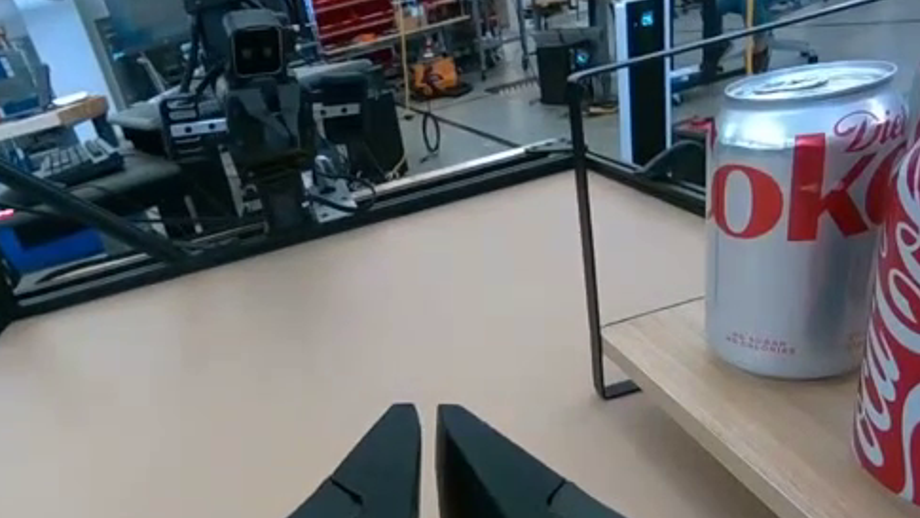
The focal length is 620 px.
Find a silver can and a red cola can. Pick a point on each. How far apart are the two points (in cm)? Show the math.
Silver can: pixel (807, 143), depth ≈ 22.0 cm
Red cola can: pixel (913, 401), depth ≈ 19.1 cm
Offset in the image plane ≈ 9.1 cm
Depth offset = 22.0 - 19.1 = 2.9 cm
Distance = √(offset in the image plane² + depth offset²) = √(9.1² + 2.9²) = 9.6 cm
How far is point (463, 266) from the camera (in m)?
0.586
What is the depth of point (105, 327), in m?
0.665
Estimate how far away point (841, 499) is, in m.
0.215
